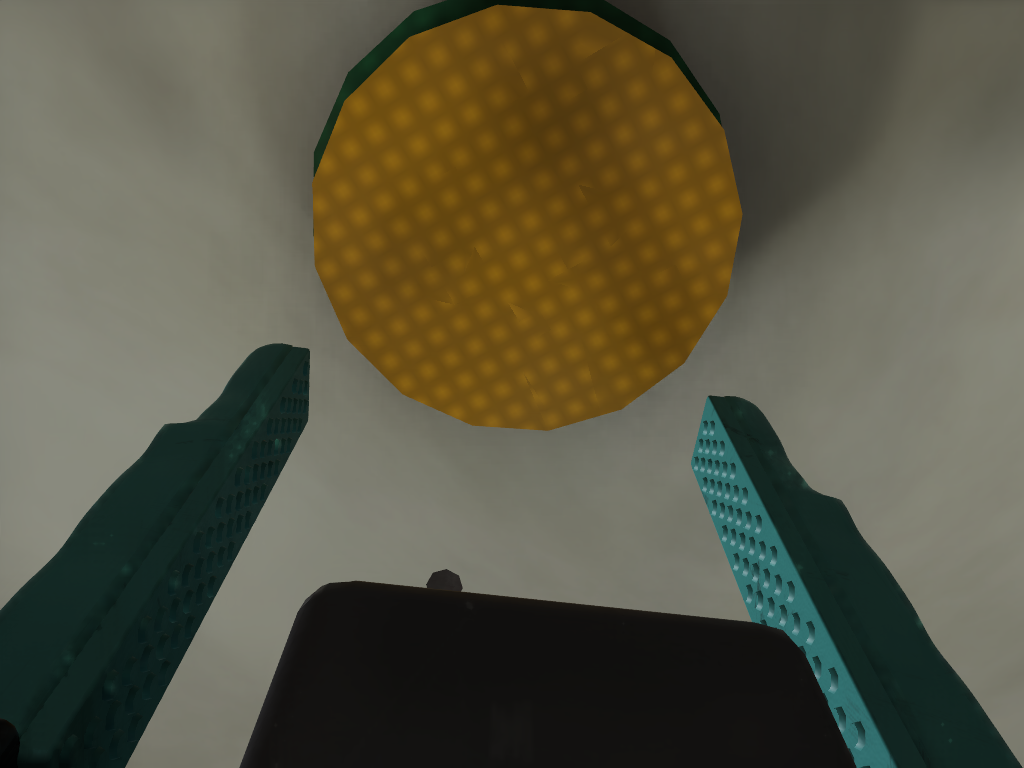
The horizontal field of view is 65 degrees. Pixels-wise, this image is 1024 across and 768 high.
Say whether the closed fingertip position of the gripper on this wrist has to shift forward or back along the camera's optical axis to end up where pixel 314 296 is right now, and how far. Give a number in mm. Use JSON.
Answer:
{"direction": "forward", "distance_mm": 32}

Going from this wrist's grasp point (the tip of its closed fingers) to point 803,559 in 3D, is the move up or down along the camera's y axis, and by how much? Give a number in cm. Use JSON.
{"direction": "down", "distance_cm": 2.0}

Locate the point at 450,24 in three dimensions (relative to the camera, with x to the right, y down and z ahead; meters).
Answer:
(-0.012, -0.068, 0.153)

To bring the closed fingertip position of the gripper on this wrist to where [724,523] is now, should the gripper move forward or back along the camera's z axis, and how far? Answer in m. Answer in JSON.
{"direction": "back", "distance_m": 0.022}

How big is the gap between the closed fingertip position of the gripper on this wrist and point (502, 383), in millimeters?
15

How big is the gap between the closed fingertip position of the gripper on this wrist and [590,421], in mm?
51

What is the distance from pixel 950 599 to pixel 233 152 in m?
0.231

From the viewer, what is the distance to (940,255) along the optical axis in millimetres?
195

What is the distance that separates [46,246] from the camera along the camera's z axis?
0.196 meters

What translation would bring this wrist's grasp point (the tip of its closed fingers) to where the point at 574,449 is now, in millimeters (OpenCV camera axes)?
(18, 13, 49)

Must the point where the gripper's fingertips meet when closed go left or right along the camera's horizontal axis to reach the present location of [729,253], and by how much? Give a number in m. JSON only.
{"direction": "right", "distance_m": 0.047}

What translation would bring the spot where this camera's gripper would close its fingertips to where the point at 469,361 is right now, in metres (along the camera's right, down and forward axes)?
(-0.008, -0.010, 0.012)

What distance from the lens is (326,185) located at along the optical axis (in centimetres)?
16.5

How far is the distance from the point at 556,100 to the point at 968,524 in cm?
16.7

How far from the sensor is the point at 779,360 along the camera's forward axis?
0.679ft

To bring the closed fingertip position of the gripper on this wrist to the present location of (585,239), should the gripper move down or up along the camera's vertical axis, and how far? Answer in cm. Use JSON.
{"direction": "up", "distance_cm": 3.5}

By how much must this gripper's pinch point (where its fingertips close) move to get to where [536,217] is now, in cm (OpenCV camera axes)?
(0.6, -3.9, -0.1)

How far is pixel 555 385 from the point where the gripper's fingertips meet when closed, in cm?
1.9

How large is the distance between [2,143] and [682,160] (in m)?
0.154

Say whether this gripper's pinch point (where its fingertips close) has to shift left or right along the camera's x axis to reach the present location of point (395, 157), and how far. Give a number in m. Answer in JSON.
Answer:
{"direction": "left", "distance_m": 0.022}
